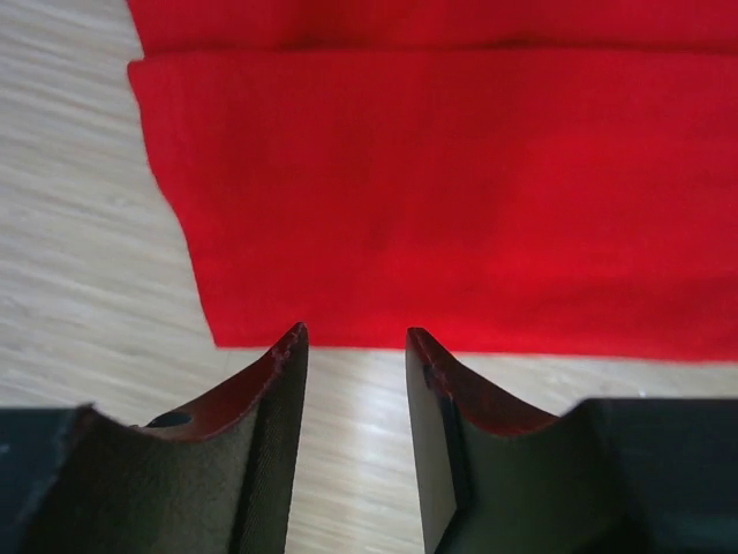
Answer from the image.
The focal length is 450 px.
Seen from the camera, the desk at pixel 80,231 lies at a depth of 20.1 centimeters.
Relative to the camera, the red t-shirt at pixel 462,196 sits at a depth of 16.5 centimeters.
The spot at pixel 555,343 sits 19.2 centimeters from the camera.
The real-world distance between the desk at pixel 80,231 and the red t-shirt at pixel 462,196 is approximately 16.8 centimeters.
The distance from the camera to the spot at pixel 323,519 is 29.7 centimeters.
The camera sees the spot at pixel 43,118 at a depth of 17.5 centimeters.
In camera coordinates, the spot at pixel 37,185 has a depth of 19.1 centimeters.
